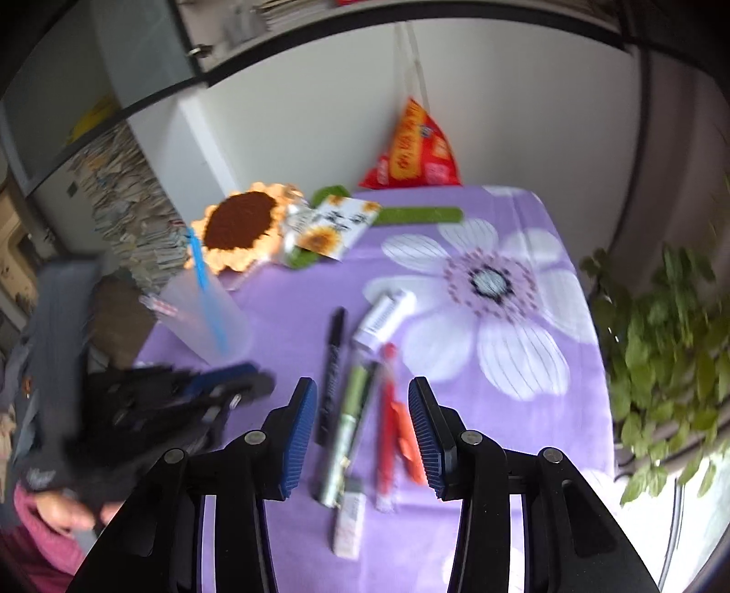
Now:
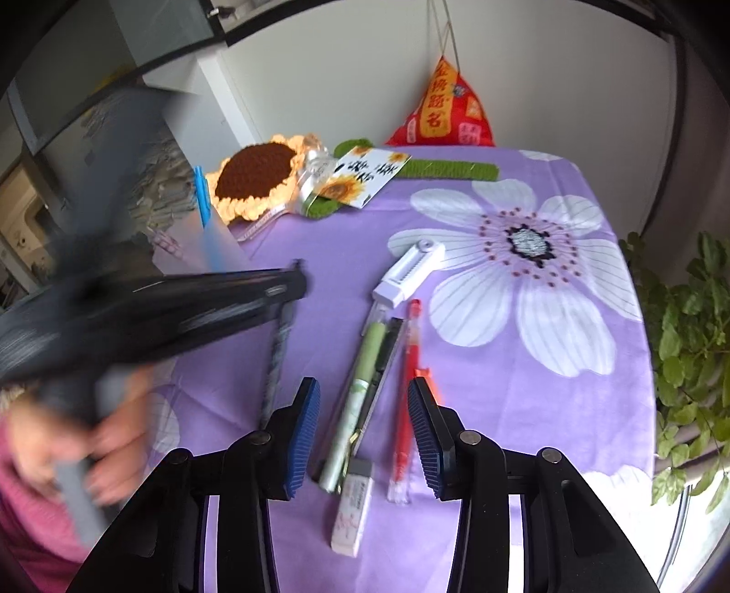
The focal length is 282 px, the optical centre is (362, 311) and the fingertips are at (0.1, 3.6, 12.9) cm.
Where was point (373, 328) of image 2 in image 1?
[353, 371]
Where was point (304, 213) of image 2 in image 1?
[287, 264]
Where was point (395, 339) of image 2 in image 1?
[373, 379]
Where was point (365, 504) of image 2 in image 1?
[360, 515]
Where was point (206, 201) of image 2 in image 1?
[201, 262]
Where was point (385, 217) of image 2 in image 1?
[360, 266]
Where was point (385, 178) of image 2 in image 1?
[359, 228]
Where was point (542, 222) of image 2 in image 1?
[503, 260]
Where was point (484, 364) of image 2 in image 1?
[450, 396]
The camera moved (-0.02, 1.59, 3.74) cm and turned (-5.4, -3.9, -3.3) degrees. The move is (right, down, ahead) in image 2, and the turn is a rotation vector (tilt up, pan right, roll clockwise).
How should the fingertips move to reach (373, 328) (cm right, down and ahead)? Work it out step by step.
Match in image 1: (353, 371)
Lens distortion: small
Corrected for the turn = (353, 371) rotated by (5.4, 3.9, 3.3) degrees = (370, 344)
Shift in y = 344 - 328 = 16 px
Pixels from centre = 344 - 311 = 33 px
Depth = (focal length · move down - pixels from centre · move ahead) / shift = (282 · 1.59 - 33 · 3.74) / 16 = (448.38 - 123.42) / 16 = 324.96 / 16 = 20.3 cm
Right of the camera = (x - centre x) · depth / focal length = (373 - 362) · 20.3 / 282 = 0.8 cm
Down from the camera = (y - centre y) · depth / focal length = (328 - 311) · 20.3 / 282 = 1.2 cm
From the fingertips = (right, down, depth) - fingertips = (0.8, 1.2, 20.3) - (0.1, 3.6, 12.9) = (0.7, -2.4, 7.4) cm
Would the fingertips close on that exact spot? no
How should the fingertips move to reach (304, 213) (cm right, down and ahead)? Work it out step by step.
Match in image 1: (287, 264)
Lens distortion: too large to triangulate
Estimated depth ≈ 29.8 cm
Right of the camera ≈ -6.5 cm
Down from the camera ≈ -11.0 cm
From the fingertips = (right, down, depth) - fingertips = (-6.5, -11.0, 29.8) - (0.1, 3.6, 12.9) = (-6.6, -14.6, 16.9) cm
Would the fingertips close on that exact spot? no
